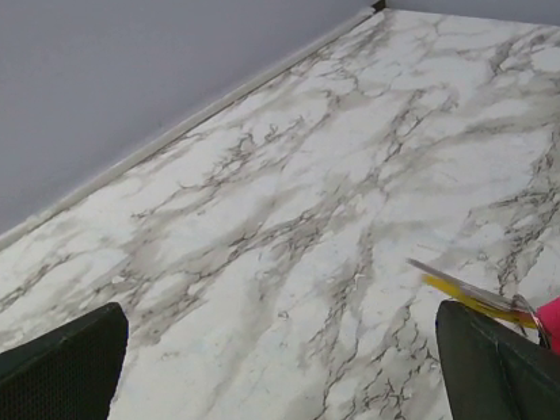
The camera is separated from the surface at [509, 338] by 10.6 cm.
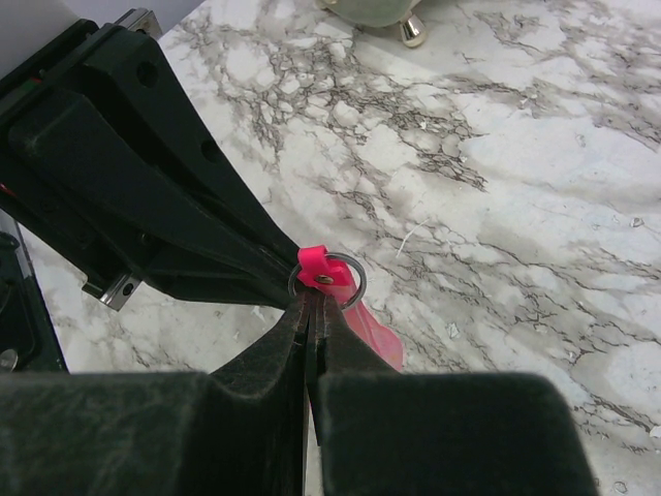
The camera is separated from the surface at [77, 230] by 14.1 cm.
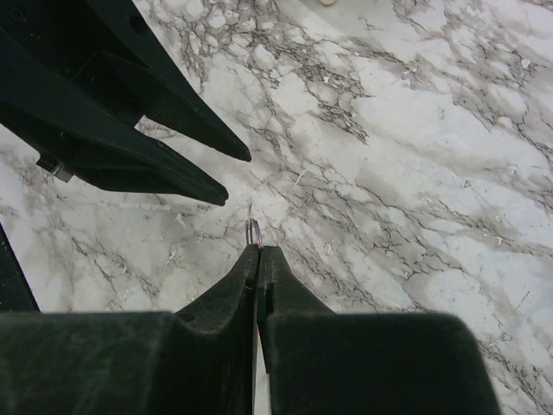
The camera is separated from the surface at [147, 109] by 19.3 cm.
